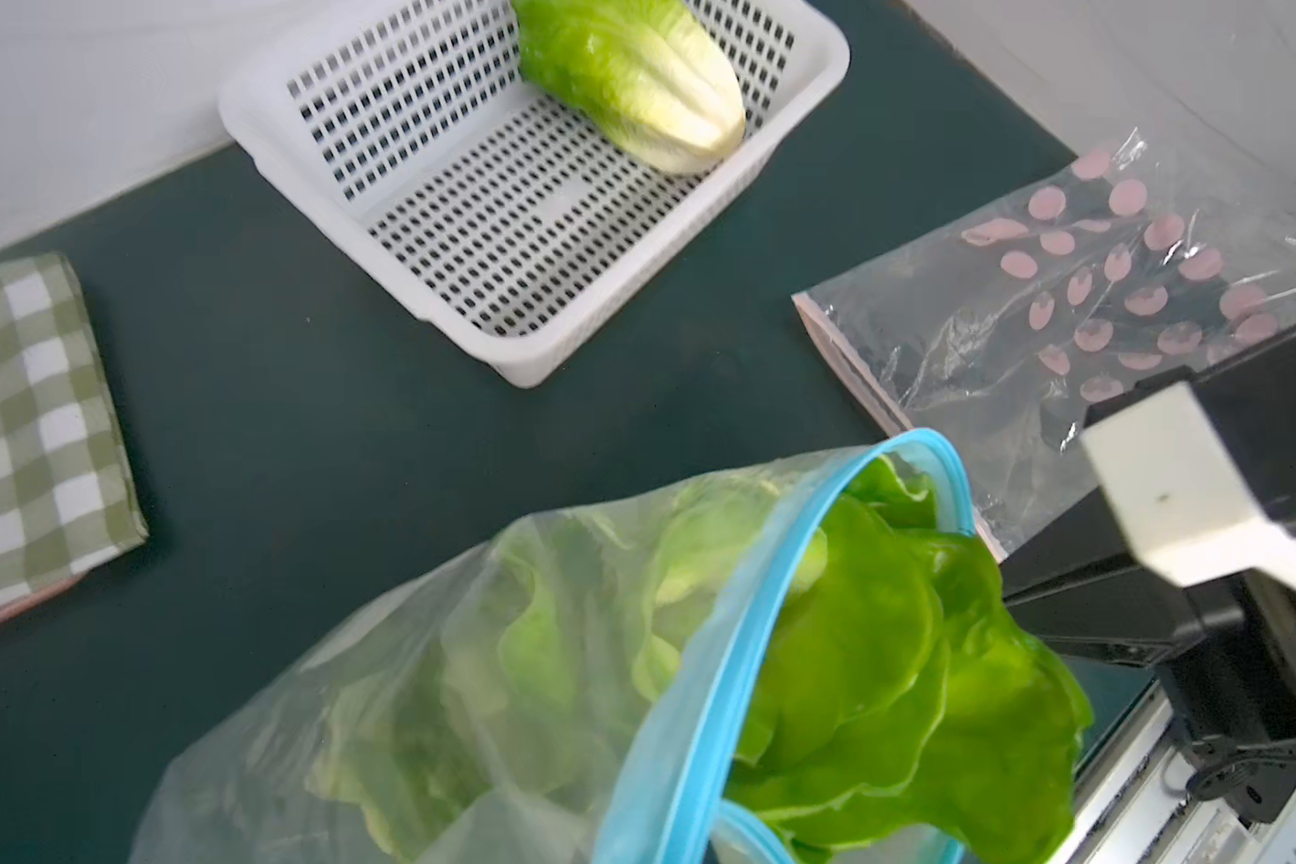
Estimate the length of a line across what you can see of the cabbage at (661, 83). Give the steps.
Physical span ~ 15.2 cm
Endpoints: (532, 83), (737, 83)
Apparent span = 737 - 532 = 205 px
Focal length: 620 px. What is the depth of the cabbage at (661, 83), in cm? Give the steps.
Depth = focal length * physical span / apparent span = 620 * 15.2 / 205 = 46.0 cm
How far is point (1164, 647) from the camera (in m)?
0.18
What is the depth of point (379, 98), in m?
0.43
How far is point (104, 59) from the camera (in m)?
0.41
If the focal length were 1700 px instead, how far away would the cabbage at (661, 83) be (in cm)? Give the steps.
Depth = focal length * physical span / apparent span = 1700 * 15.2 / 205 = 126.0 cm
